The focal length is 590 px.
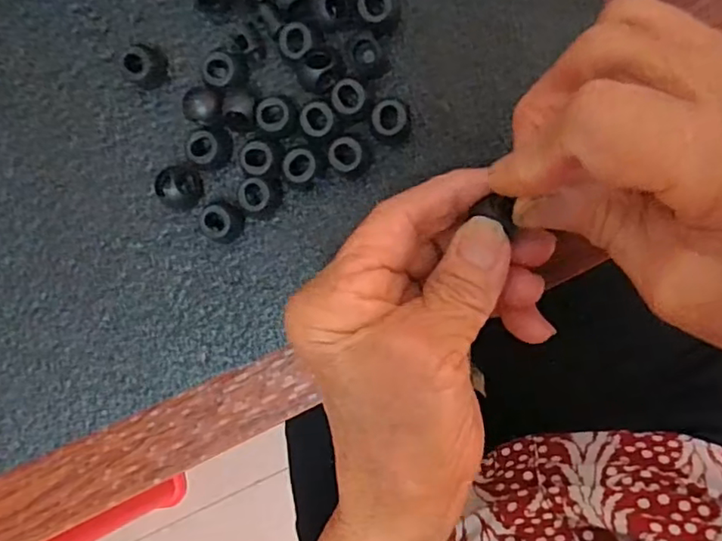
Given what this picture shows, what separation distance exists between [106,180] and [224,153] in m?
0.058

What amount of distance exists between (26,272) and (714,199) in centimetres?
27.9

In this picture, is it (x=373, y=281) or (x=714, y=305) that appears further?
(x=373, y=281)

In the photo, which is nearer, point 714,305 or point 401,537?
point 714,305

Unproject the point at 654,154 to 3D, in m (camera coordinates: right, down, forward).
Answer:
(0.068, -0.027, 0.137)

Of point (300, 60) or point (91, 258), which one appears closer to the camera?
point (300, 60)

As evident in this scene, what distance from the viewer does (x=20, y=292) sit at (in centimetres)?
28.2

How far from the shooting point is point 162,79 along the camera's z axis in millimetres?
271

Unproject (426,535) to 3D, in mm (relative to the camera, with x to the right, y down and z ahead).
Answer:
(21, 87, 187)

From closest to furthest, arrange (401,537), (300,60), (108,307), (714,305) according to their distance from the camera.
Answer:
(714,305) < (401,537) < (300,60) < (108,307)

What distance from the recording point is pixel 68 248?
0.279 metres

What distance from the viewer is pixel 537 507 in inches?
10.47

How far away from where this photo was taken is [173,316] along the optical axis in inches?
10.57

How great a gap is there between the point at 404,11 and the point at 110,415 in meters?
0.222

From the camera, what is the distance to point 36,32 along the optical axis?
0.283 metres

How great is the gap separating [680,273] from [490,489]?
0.643 feet

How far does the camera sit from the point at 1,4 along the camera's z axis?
28.7cm

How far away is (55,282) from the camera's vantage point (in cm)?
27.8

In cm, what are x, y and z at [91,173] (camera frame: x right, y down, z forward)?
(-12.1, -4.3, 27.7)

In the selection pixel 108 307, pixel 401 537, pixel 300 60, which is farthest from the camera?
pixel 108 307

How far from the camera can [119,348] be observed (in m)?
0.273

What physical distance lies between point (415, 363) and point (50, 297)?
0.192 meters
